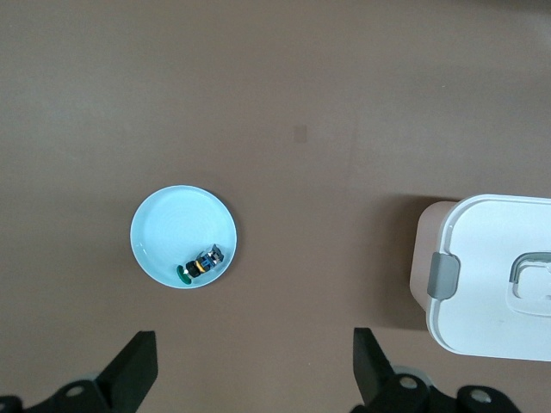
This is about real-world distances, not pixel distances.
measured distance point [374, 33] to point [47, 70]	554 mm
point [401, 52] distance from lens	563 mm
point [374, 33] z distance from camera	558 mm
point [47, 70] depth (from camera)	556 mm
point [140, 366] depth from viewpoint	133 mm
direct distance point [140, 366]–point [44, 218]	583 mm
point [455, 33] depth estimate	561 mm
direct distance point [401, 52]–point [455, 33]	98 mm
